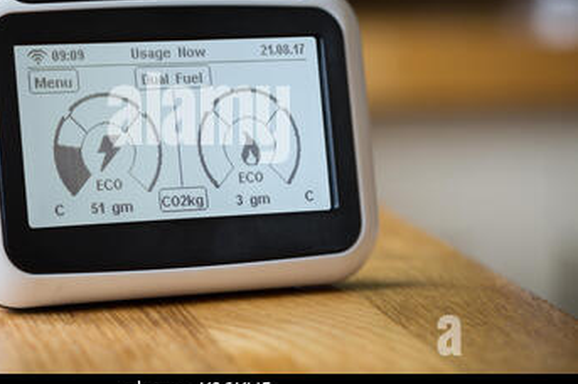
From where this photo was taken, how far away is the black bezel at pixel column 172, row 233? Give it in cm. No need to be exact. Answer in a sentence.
The depth of the black bezel at pixel column 172, row 233 is 49 centimeters.
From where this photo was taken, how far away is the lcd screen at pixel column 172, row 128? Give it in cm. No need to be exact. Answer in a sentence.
The depth of the lcd screen at pixel column 172, row 128 is 50 centimeters.
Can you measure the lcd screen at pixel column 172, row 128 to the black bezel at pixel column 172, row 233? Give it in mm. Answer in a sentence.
The actual distance between the lcd screen at pixel column 172, row 128 and the black bezel at pixel column 172, row 233 is close to 30 millimeters.
